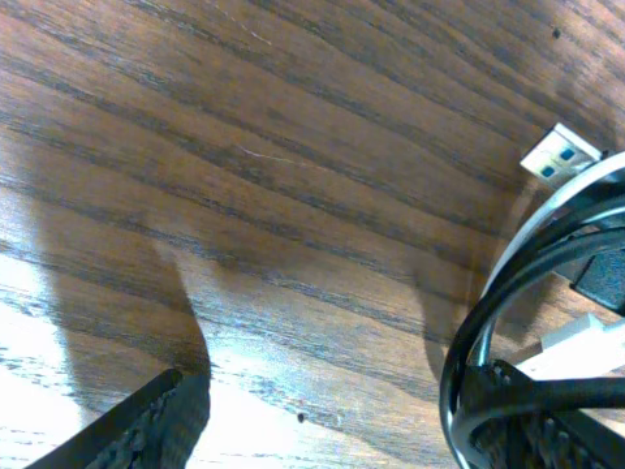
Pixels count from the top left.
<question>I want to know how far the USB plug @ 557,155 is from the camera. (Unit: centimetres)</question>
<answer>10 cm.</answer>
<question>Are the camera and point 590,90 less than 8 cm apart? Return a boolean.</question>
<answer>False</answer>
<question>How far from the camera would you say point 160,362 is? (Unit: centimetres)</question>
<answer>9 cm.</answer>
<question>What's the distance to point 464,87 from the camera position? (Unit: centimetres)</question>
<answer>9 cm.</answer>
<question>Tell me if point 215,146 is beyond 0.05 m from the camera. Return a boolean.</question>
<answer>True</answer>
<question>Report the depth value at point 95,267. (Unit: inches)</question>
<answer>3 in.</answer>
